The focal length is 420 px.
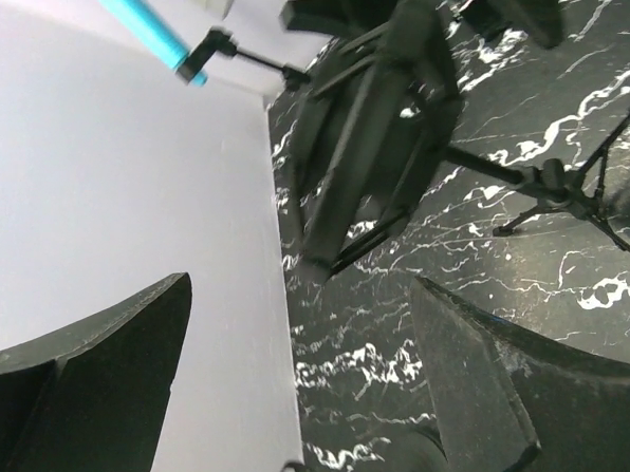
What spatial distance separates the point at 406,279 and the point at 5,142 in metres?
0.635

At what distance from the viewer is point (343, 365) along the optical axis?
661 millimetres

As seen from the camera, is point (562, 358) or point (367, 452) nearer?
point (562, 358)

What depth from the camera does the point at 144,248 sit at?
690 mm

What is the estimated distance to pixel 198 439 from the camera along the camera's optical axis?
2.081 ft

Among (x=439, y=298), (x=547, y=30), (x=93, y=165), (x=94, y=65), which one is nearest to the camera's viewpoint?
(x=439, y=298)

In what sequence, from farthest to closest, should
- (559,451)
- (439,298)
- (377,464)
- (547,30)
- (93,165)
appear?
(93,165), (377,464), (547,30), (439,298), (559,451)

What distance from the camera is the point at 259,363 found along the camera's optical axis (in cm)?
73.7

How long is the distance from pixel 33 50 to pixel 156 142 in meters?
0.245

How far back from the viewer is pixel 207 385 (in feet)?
2.204

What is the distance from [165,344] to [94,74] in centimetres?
78.8

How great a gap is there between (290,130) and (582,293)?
2.043 ft

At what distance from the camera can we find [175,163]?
78.1cm

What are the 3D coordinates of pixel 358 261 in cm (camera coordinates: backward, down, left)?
(-66.1, 4.0, -6.9)

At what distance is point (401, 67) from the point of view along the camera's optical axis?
0.096m

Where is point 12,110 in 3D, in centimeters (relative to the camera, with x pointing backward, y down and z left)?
(-63.5, -19.9, 47.8)

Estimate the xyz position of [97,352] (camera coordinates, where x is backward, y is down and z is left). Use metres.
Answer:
(-0.082, 0.024, 0.044)

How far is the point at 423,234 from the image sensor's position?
56.5cm

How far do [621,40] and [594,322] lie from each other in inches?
10.73

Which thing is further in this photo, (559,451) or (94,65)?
(94,65)

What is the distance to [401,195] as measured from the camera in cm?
12.3

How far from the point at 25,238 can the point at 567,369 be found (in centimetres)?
69.9

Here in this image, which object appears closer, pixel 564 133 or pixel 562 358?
pixel 562 358
